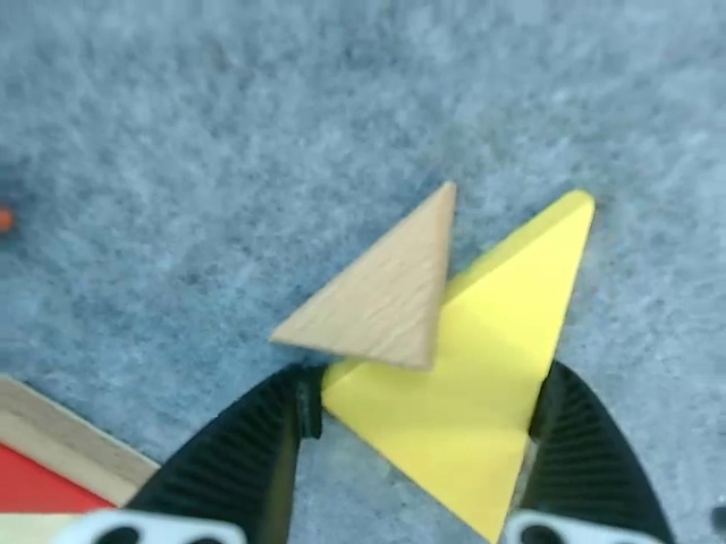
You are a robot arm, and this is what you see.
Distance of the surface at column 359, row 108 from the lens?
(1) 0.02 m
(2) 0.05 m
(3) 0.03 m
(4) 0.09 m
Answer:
(4)
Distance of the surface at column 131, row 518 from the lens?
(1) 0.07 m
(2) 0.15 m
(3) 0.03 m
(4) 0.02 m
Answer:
(1)
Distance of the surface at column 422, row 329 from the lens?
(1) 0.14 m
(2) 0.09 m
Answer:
(2)
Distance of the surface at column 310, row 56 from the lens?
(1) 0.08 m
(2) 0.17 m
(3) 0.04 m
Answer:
(1)
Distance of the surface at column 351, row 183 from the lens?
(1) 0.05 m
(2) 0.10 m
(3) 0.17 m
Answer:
(2)
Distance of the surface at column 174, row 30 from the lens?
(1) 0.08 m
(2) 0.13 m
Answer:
(1)
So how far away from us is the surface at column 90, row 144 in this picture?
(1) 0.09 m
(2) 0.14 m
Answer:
(1)
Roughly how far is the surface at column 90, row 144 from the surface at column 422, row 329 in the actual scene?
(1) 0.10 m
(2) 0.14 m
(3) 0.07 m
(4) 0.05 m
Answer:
(3)
